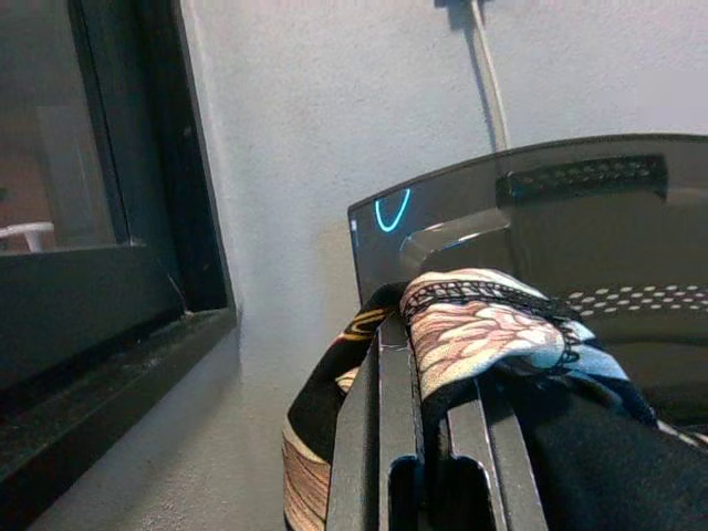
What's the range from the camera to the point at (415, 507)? Depth: 7 centimeters.
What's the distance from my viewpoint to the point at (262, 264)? Maybe 67 centimeters.
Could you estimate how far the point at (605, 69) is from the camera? Estimated at 66 centimeters.
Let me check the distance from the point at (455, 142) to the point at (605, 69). Best guess: 25 centimeters.
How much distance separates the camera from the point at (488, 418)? Close to 7 centimeters.
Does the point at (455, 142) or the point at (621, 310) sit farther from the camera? The point at (455, 142), by depth.
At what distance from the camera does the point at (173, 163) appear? The camera is 56 centimeters from the point at (173, 163).
